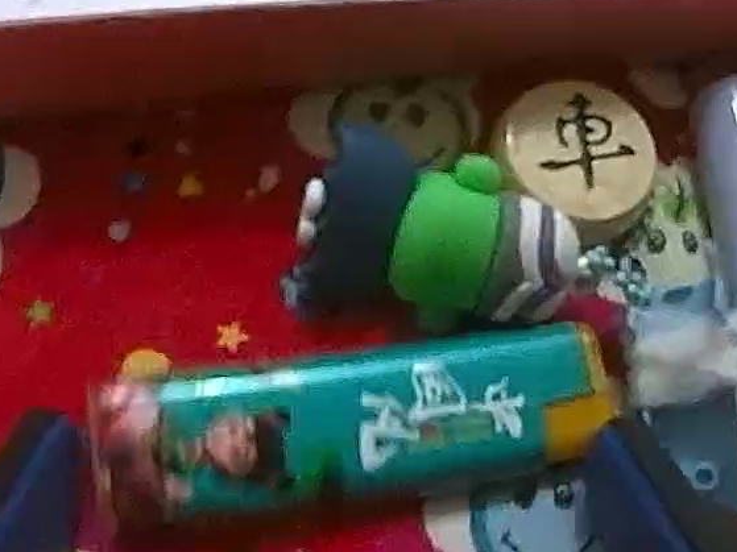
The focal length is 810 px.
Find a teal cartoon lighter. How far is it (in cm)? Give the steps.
Pixel: (492, 406)
Edges: (344, 354), (363, 495)
Size in the image = sqrt((363 - 344)^2 + (495 - 354)^2) = 142 px
Physical size ≈ 2.1 cm
Distance = focal length * physical size / size in the image = 810 * 2.1 / 142 = 12.0 cm
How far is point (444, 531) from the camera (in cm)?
11.6
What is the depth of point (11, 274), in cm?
13.1
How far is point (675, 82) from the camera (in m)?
0.16
